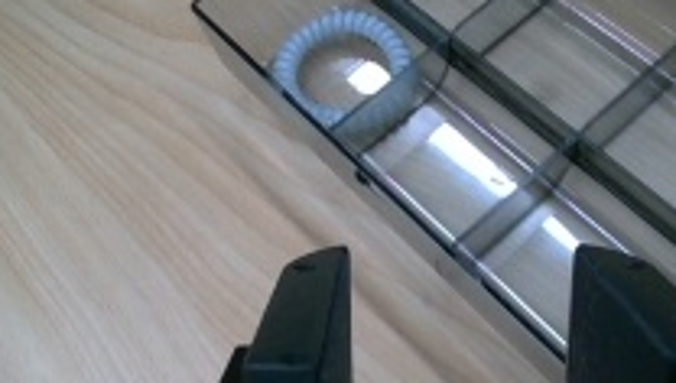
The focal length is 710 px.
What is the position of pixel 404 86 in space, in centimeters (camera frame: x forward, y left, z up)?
(25.2, -2.4, 3.7)

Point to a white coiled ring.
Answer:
(346, 69)

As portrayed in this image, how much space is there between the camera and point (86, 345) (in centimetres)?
24.9

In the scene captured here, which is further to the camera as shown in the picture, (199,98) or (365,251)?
(199,98)

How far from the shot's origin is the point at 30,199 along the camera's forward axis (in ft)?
0.929

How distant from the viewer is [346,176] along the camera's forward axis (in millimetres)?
242

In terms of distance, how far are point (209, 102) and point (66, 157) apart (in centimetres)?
6.0

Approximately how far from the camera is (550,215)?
0.772 feet

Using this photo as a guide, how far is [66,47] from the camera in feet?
1.041

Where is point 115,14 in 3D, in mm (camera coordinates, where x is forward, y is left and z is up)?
(320, 94, 75)

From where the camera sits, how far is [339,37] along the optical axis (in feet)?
0.933

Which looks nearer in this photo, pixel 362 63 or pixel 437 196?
pixel 437 196

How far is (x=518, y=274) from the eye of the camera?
0.228 metres

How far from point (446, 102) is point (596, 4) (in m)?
0.071

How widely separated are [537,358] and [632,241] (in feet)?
0.173

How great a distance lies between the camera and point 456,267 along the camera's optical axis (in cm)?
21.4

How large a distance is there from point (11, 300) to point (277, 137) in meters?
0.113
